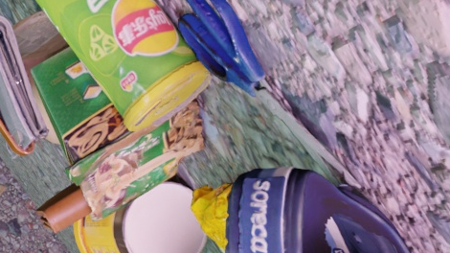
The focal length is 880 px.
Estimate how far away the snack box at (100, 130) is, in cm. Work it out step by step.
Opposite edges: (65, 49), (148, 190)
True span ~ 13.2 cm
Span in the image = sqrt((148 - 65)**2 + (190 - 49)**2) = 164 px
Distance = focal length * true span / span in the image = 880 * 13.2 / 164 = 70.8 cm
